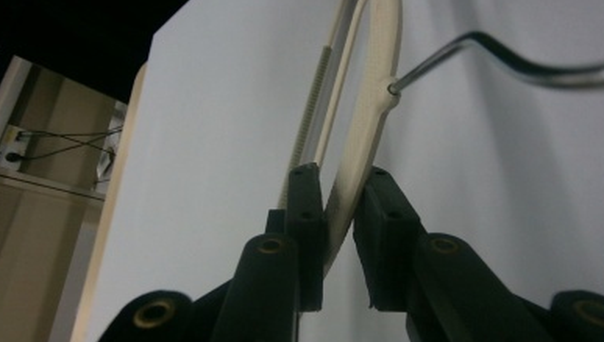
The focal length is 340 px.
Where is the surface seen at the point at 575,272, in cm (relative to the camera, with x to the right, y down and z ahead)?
(9.5, 3.5, 11.5)

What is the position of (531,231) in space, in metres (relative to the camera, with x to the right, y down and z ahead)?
(0.087, 0.023, 0.127)

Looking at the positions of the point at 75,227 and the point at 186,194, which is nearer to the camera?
the point at 186,194

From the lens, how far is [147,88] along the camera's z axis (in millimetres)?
434

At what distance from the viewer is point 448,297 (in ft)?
0.188

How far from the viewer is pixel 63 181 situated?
4.380ft

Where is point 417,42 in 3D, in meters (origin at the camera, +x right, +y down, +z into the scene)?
(0.065, -0.072, 0.186)

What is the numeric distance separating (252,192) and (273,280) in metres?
0.180

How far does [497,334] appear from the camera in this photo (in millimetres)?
49

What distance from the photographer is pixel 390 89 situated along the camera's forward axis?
8.6cm

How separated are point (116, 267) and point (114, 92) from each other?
3.348 ft

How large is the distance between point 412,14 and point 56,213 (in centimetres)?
152.7

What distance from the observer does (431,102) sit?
170 millimetres

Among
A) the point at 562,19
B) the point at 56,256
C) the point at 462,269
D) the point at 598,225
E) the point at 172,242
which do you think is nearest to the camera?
the point at 462,269

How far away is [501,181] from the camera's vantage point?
0.138 metres

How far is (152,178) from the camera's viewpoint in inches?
13.84

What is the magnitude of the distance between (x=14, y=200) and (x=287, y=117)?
1.421m

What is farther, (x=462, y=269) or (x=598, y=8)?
(x=598, y=8)

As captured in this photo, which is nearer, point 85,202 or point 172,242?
point 172,242

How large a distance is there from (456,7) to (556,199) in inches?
4.39

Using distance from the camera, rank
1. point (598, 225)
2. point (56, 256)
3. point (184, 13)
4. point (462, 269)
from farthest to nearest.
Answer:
point (56, 256) > point (184, 13) > point (598, 225) > point (462, 269)

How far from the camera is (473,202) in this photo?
0.469ft

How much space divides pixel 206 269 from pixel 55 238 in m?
1.377
